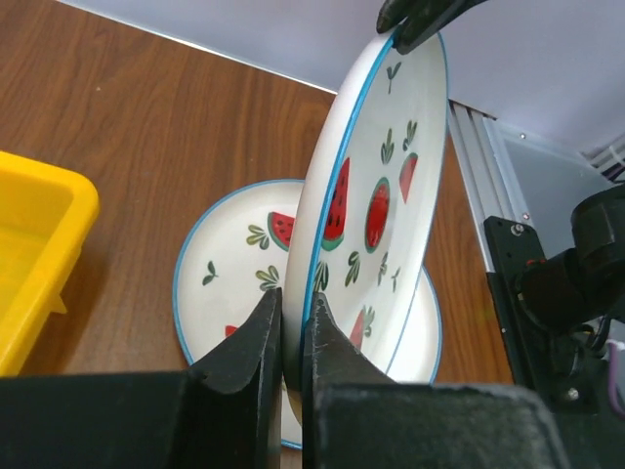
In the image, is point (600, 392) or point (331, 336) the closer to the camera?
point (331, 336)

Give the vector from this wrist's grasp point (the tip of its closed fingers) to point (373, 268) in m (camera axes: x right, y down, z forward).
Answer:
(0.041, -0.006, 0.079)

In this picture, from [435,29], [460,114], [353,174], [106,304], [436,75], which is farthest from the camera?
[460,114]

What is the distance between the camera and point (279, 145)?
374 mm

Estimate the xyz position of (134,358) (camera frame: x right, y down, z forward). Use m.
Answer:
(-0.113, 0.074, 0.232)

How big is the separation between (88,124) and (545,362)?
0.440 meters

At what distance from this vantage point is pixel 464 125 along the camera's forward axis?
51.6 centimetres

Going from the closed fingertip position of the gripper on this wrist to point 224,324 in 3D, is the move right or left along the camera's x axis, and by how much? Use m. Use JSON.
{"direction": "left", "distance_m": 0.055}

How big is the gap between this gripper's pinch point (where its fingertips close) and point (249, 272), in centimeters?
13.9

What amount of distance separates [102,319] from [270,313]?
6.75 inches

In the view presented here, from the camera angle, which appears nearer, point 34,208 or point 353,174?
point 353,174

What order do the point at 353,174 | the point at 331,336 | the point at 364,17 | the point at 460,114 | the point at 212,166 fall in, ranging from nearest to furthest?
1. the point at 331,336
2. the point at 353,174
3. the point at 212,166
4. the point at 364,17
5. the point at 460,114

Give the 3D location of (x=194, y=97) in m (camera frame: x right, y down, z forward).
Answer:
(-0.119, -0.135, 0.364)

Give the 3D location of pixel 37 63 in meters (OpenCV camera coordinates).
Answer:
(-0.236, -0.145, 0.316)

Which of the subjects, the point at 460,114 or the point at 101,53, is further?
the point at 460,114

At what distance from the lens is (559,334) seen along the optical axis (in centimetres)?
35.3

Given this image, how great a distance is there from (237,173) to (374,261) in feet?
0.548

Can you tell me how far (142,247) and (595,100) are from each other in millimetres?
610

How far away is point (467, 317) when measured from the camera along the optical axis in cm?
34.8

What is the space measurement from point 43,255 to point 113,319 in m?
0.069

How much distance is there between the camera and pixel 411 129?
0.221m

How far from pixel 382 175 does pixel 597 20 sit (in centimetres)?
43.2

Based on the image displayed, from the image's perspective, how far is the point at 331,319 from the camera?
11.2cm

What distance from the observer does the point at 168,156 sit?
317 mm

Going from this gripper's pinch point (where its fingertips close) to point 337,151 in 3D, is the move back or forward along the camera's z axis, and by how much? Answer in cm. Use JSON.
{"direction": "back", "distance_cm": 3.7}

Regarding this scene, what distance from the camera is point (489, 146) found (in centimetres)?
51.0

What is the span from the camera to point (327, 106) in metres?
0.435
